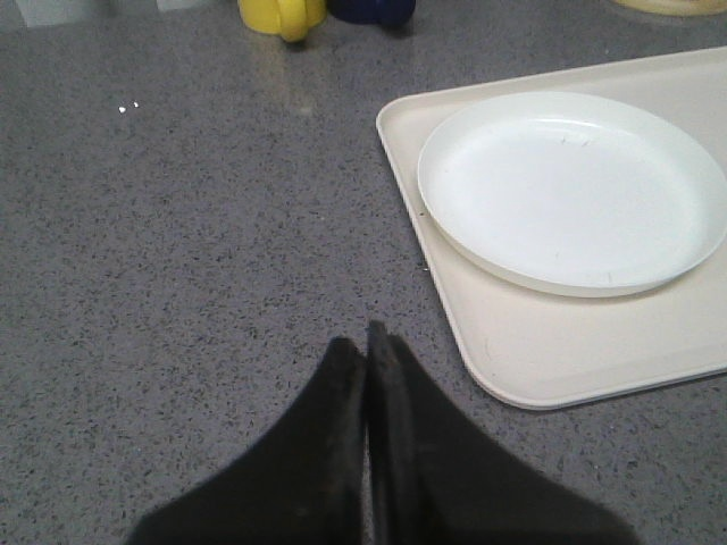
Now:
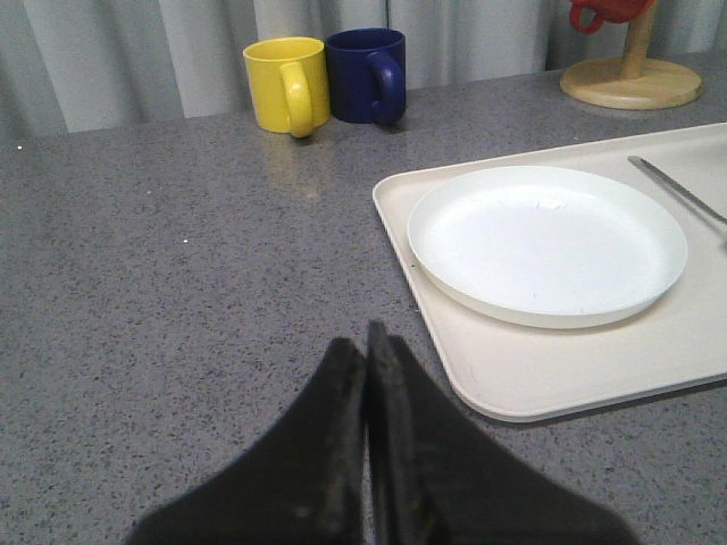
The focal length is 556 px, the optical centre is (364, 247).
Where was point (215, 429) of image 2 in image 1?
[207, 407]
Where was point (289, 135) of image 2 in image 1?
[279, 38]
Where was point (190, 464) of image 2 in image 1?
[181, 448]
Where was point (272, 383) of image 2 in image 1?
[268, 353]
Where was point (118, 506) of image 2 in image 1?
[106, 495]
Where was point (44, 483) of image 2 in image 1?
[25, 466]
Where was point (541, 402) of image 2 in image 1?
[561, 384]
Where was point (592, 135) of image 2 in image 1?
[625, 49]
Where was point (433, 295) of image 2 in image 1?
[444, 252]
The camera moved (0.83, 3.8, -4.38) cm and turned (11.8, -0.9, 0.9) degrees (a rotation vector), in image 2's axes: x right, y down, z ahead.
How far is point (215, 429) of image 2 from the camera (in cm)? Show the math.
Same point in image 1: (207, 407)
Lens distortion: small
Without the rotation = (207, 407) rotated by (-11.8, 0.9, -0.9) degrees = (207, 542)
Disparity in y = 542 - 429 = 113 px
Pixels from centre = 542 - 247 = 295 px
Depth = (focal length × move down - pixels from centre × move ahead) / disparity = (556 × 3.8 - 295 × (-4.38)) / 113 = (2112.8 - (-1292.1)) / 113 = 3404.9 / 113 = 30.1 cm
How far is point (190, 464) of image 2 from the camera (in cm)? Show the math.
Same point in image 1: (181, 448)
Lens distortion: small
Without the rotation = (181, 448) rotated by (-11.8, 0.9, -0.9) degrees = (176, 592)
Disparity in y = 592 - 464 = 128 px
Pixels from centre = 592 - 247 = 345 px
Depth = (focal length × move down - pixels from centre × move ahead) / disparity = (556 × 3.8 - 345 × (-4.38)) / 128 = (2112.8 - (-1511.1)) / 128 = 3623.9 / 128 = 28.3 cm
